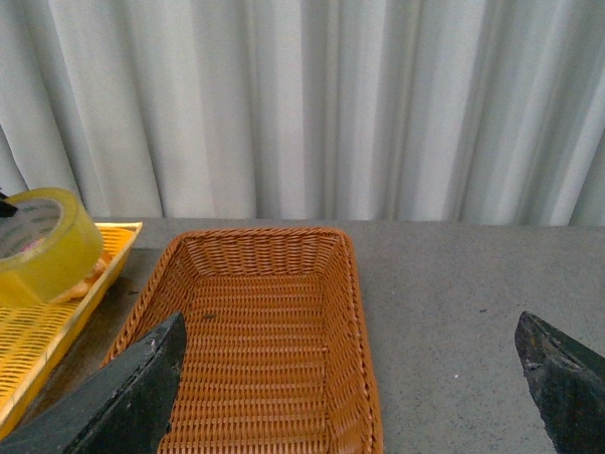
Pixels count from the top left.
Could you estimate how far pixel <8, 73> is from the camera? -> about 0.597 metres
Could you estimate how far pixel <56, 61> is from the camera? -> about 0.613 metres
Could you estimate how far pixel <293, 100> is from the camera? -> about 0.632 metres
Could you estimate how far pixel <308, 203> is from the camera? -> about 0.725 metres
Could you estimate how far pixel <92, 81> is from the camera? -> about 0.599 metres
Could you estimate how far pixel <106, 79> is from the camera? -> about 0.601 metres
